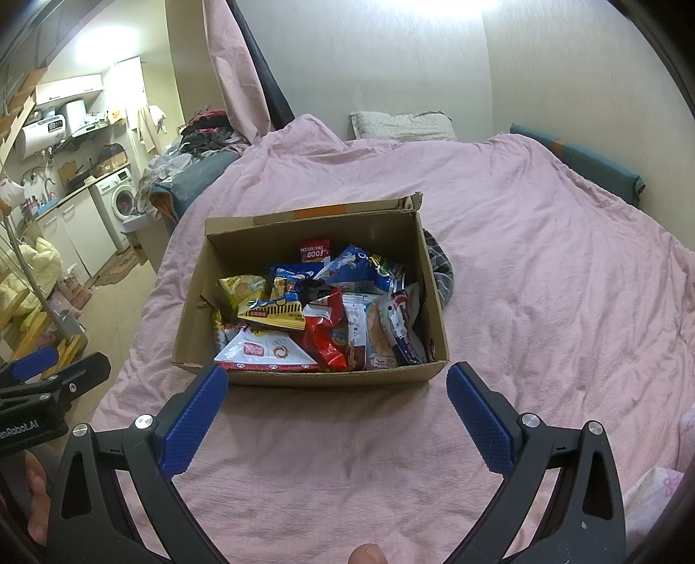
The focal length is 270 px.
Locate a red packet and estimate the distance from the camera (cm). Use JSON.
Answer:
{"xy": [325, 338], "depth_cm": 27.3}

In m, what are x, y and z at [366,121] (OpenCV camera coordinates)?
(0.175, -0.992, 1.354)

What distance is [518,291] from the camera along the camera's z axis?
0.355 meters

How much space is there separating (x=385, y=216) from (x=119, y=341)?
1.533 meters

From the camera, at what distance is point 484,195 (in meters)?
0.620

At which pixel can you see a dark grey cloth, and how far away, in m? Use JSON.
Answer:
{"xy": [441, 269], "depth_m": 0.380}

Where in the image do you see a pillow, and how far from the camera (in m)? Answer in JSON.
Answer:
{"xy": [402, 126], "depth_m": 1.325}

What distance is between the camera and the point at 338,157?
97.2 centimetres

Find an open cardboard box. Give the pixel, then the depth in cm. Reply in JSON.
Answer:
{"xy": [304, 376], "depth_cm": 22.4}

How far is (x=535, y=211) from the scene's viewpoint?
1.731 ft

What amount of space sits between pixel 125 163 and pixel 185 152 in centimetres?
223.8

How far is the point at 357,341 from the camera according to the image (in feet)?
0.882

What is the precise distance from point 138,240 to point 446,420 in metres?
1.162

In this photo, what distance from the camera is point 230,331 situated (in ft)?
1.016

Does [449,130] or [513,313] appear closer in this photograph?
[513,313]

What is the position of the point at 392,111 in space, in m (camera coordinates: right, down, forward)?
(0.349, -1.113, 1.383)

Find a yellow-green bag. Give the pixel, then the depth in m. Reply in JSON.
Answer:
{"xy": [241, 289], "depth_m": 0.328}

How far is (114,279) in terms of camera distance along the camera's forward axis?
1.677m

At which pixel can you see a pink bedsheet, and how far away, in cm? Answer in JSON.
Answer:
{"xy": [543, 282], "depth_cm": 35.4}

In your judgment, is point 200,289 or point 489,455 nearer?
point 489,455

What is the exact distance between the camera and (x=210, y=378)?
9.3 centimetres

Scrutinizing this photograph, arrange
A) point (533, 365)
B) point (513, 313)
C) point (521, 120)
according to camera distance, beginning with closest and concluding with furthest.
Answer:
1. point (533, 365)
2. point (513, 313)
3. point (521, 120)

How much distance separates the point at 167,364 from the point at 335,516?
31.0 centimetres
